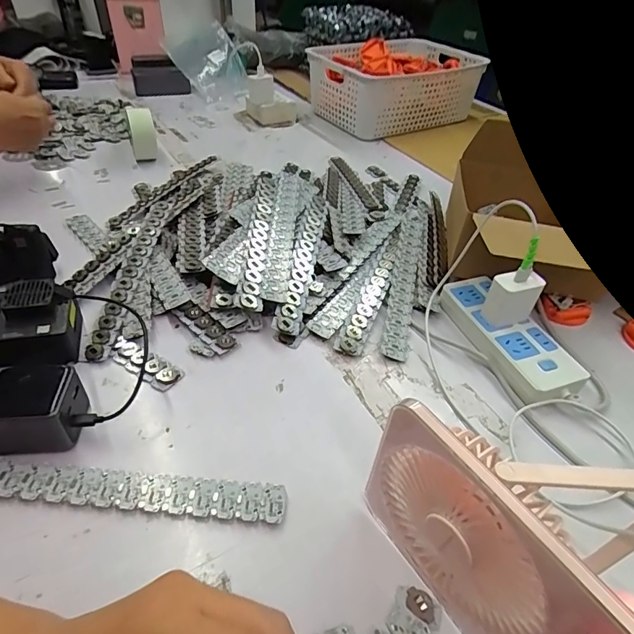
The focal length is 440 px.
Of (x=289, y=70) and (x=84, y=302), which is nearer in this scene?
(x=84, y=302)

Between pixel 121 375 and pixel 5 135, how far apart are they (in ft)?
1.511

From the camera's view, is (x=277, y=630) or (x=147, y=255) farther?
(x=147, y=255)

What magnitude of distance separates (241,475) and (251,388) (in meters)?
0.088

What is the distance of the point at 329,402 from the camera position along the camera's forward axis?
41.2 cm

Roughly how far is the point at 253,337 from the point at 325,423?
5.05 inches

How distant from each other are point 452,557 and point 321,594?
96 mm

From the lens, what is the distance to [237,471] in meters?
0.351

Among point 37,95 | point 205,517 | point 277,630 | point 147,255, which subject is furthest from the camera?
point 37,95

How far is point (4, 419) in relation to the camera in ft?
1.058

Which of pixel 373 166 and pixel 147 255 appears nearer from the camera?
pixel 147 255

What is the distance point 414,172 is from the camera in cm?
77.0

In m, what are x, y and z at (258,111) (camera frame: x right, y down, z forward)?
(-0.125, -0.435, 0.920)

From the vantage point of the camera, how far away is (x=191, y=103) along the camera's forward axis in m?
1.021

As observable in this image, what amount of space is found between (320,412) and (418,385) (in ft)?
0.346

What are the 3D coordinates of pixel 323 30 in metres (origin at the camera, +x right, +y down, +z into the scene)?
(0.015, -0.717, 1.088)

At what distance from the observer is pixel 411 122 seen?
919 millimetres

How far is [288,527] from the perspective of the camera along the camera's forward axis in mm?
324

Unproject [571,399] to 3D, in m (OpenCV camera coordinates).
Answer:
(0.244, 0.079, 0.417)

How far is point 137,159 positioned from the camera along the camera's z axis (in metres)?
0.768

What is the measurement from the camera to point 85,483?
333mm

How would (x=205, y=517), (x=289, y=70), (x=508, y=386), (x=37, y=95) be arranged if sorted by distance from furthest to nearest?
(x=289, y=70) → (x=37, y=95) → (x=508, y=386) → (x=205, y=517)

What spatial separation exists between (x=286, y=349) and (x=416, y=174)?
0.467 m
